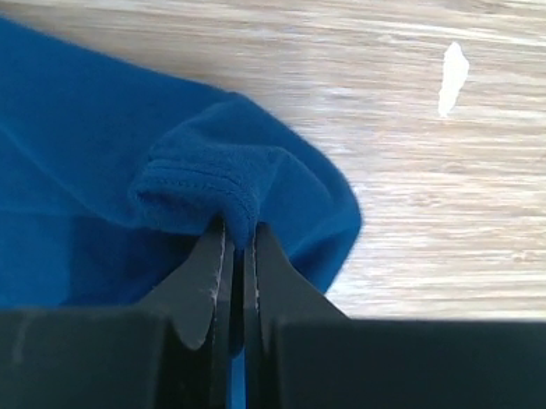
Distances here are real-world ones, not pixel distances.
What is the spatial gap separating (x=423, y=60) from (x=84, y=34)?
0.440ft

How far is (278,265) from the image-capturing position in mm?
107

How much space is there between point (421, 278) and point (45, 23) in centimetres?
18.6

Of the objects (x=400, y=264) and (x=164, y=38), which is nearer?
(x=164, y=38)

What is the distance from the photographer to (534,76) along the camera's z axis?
9.29 inches

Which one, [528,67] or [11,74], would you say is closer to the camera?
[11,74]

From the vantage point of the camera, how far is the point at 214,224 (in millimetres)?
138

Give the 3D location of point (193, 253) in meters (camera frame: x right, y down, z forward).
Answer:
(-0.017, 0.010, 0.114)

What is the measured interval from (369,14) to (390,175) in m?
0.066

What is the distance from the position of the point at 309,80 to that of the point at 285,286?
0.135 meters

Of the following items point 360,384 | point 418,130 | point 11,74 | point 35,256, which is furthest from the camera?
point 418,130

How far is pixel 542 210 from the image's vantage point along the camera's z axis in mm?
253

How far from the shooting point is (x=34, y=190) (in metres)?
0.198

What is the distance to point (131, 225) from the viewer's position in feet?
0.668

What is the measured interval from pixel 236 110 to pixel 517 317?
0.166 m

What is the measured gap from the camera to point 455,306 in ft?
0.834

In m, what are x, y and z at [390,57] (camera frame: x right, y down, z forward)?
(0.047, -0.059, 0.220)

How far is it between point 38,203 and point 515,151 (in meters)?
0.200

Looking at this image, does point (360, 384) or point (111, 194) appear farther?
point (111, 194)

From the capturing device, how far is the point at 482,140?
23.8cm

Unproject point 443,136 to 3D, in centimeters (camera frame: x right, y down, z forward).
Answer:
(7.2, -2.9, 23.3)

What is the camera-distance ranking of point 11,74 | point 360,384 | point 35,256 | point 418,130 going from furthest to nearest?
point 418,130, point 35,256, point 11,74, point 360,384

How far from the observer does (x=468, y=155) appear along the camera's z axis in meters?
0.238
